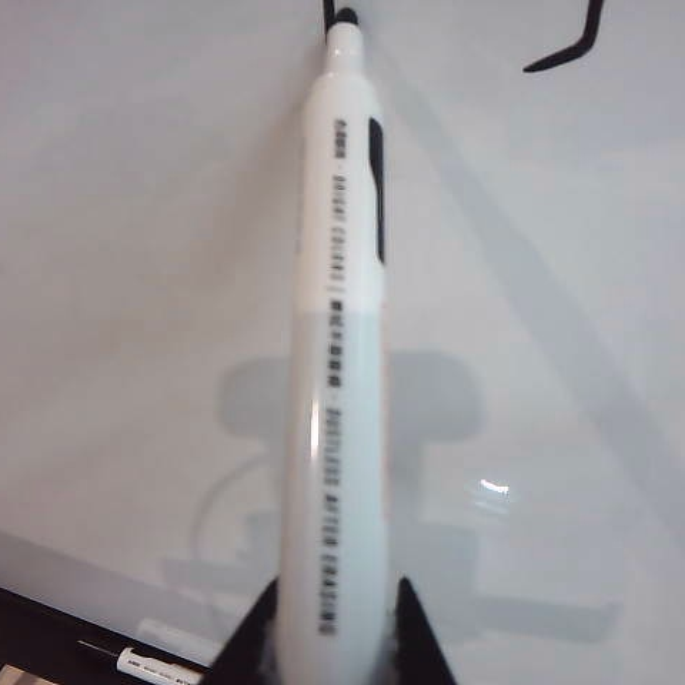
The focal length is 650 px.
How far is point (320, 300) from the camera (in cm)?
9.6
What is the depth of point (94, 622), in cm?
41.3
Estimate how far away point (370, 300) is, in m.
0.10
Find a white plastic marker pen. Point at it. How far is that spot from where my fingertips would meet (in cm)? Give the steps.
Where the fingertips would meet: at (342, 593), depth ~ 9.6 cm
White plastic marker pen: at (330, 631), depth ~ 8.0 cm
Ahead = object depth - fingertip depth = 8.0 - 9.6 = -1.6 cm
Right of the fingertips ~ 0.0 cm
Down from the fingertips ~ -0.1 cm
Straight-line distance = sqrt(ahead**2 + right**2 + down**2) = sqrt((-1.6)**2 + 0.0**2 + (-0.1)**2) = 1.6 cm
